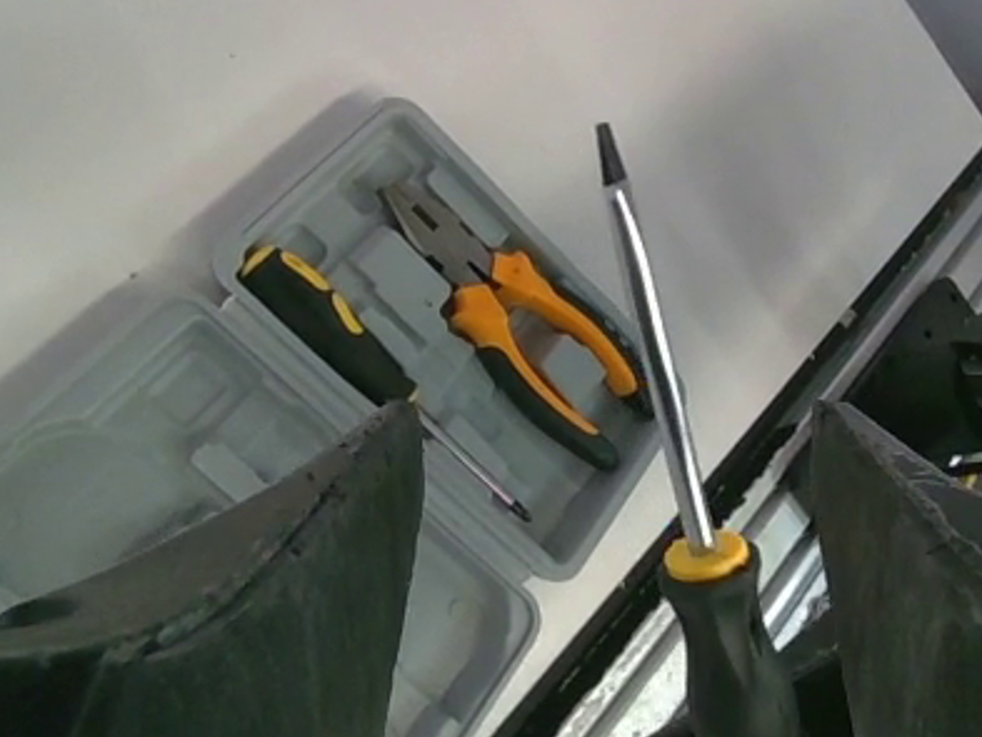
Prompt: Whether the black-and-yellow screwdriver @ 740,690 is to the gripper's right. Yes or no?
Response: Yes.

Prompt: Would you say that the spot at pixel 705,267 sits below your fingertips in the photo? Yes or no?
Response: No.

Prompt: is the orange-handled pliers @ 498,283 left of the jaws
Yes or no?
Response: Yes.

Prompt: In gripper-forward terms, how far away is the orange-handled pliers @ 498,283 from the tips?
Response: 0.203 m.

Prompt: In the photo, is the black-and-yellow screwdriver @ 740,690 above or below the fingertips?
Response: Below.

